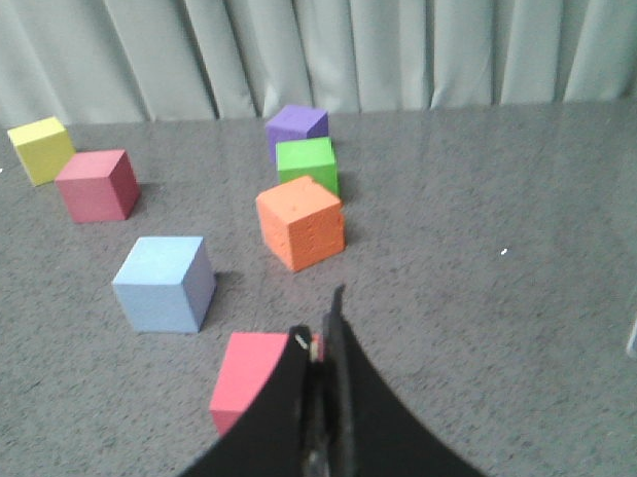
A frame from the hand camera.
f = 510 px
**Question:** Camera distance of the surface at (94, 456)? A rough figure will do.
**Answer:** Around 36cm

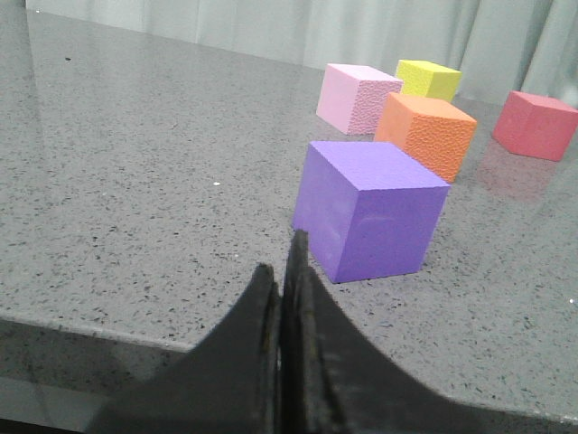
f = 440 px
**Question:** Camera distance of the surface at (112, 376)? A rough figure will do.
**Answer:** Around 19cm

